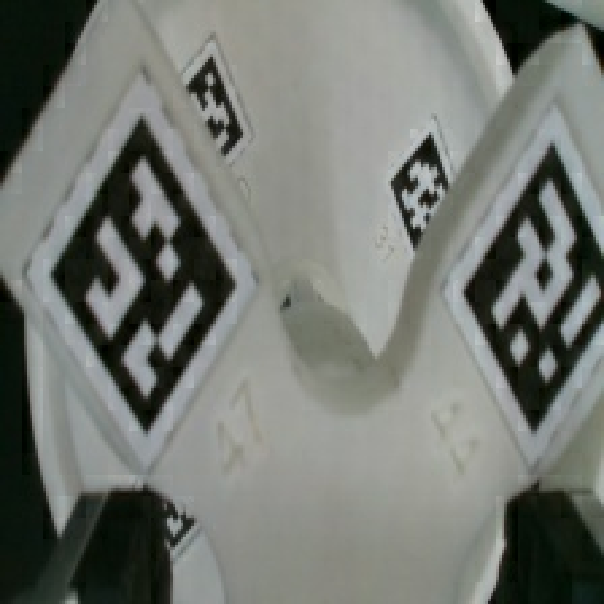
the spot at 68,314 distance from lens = 55 mm.
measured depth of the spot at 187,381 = 59 mm.
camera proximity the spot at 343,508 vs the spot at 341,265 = The spot at 343,508.
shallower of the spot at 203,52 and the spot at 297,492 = The spot at 297,492.
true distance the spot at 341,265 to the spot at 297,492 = 118 mm.
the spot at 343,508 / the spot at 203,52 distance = 130 mm.
